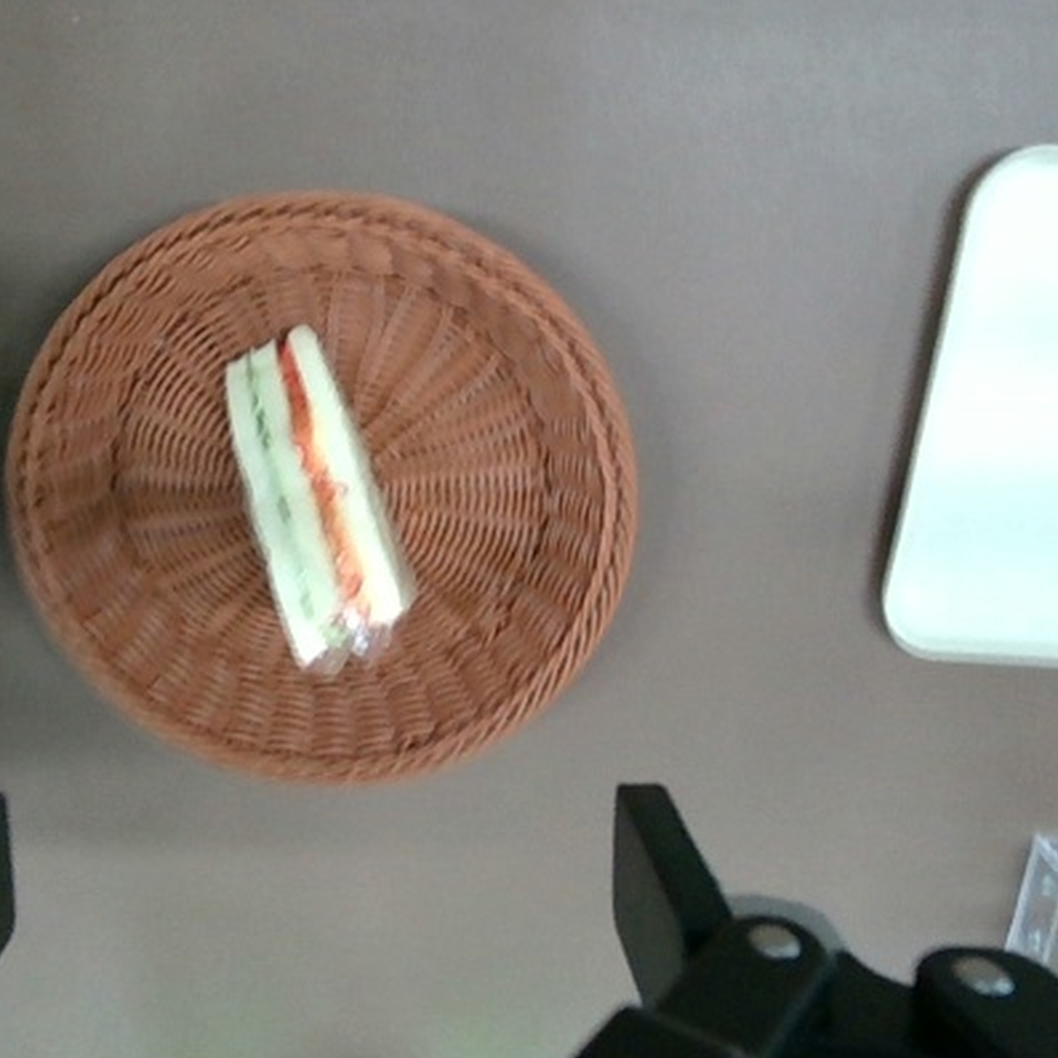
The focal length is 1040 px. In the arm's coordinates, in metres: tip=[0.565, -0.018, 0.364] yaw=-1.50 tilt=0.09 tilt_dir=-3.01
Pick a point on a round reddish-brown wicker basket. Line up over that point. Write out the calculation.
Round reddish-brown wicker basket: at (481, 390)
Where the gripper would land: (417, 386)
Gap right in the picture: about 0.031 m
Gap up in the picture: about -0.002 m
Picture right, in the arm's axes = (cos(yaw), sin(yaw)) = (cos(-1.50), sin(-1.50)) = (0.071, -0.997)
Picture up, in the arm's axes = (-sin(yaw), cos(yaw)) = (0.997, 0.071)
Move = gap right * picture right + gap up * picture up = 0.031 * (0.071, -0.997) + (-0.002) * (0.997, 0.071) = (0.000, -0.031) m
New position = tip + move = (0.565, -0.018) + (0.000, -0.031) = (0.565, -0.049) m
Distance to move = sqrt(0.000^2 + (-0.031)^2) = 0.031 m
Lined up before the move (within 0.02 m)? 0.031 >= 0.02, so no
